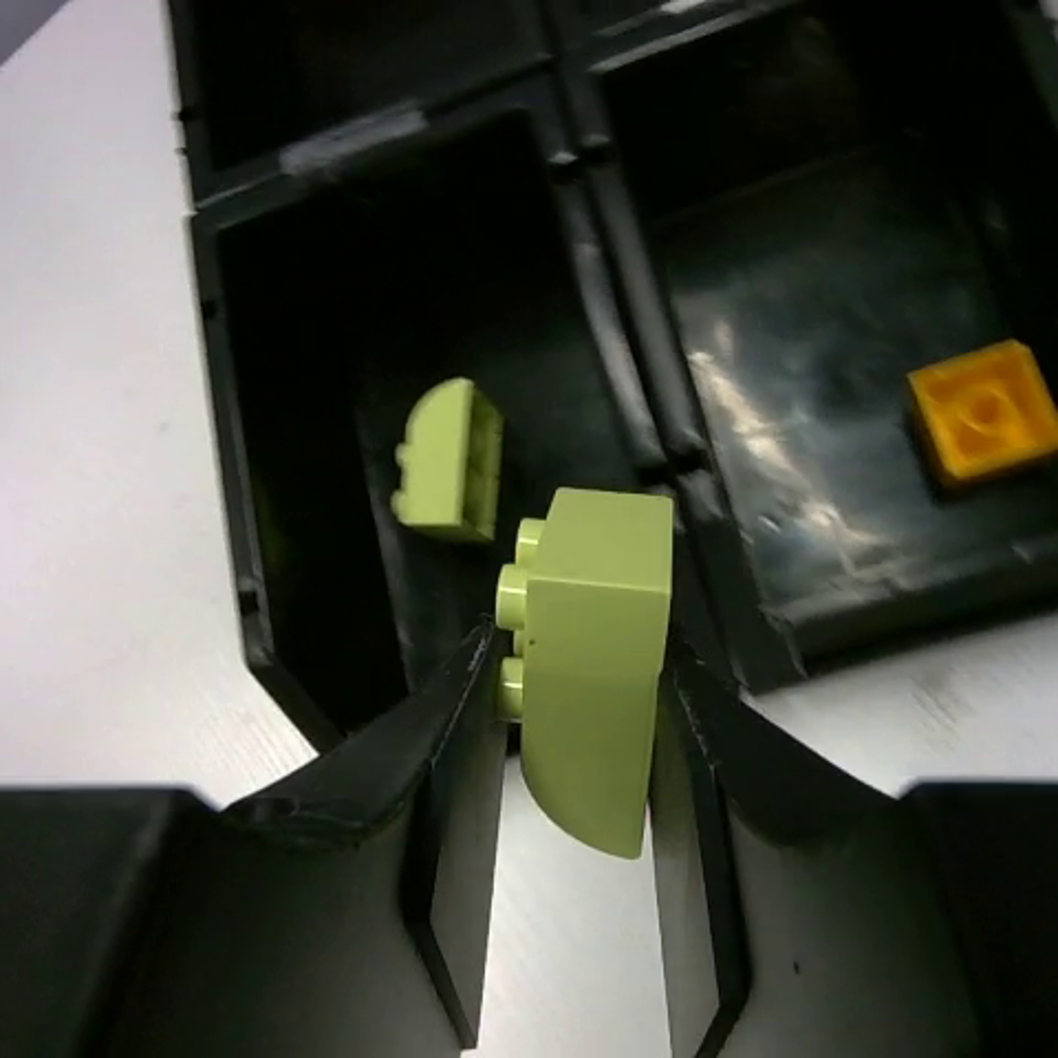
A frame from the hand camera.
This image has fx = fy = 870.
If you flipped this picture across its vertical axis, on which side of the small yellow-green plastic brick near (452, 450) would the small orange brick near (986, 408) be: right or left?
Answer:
left
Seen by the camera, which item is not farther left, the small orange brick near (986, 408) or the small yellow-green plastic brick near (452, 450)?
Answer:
the small orange brick
